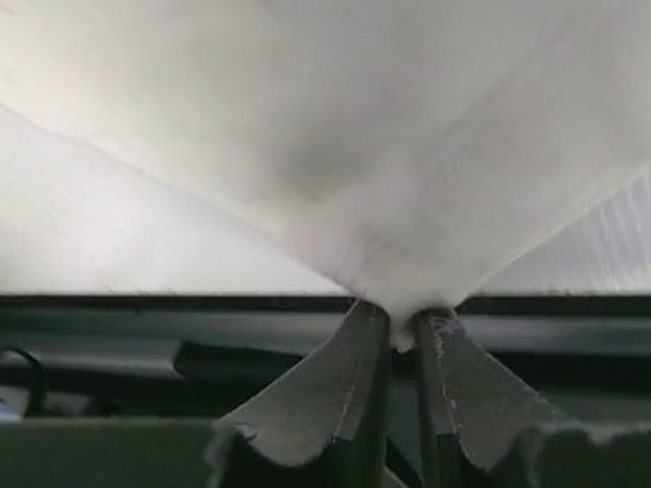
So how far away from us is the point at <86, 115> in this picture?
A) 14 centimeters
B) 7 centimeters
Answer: A
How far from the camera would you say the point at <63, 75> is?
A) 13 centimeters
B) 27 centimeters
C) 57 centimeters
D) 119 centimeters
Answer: A
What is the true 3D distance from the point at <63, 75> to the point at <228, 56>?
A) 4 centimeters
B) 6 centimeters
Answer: A
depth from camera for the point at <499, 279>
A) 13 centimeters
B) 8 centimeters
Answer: A
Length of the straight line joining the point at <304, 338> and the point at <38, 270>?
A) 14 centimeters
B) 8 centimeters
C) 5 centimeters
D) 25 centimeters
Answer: B
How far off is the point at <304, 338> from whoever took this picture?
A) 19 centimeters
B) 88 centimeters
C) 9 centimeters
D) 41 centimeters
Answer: A
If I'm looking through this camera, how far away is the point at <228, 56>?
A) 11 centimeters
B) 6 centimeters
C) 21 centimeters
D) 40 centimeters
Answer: A
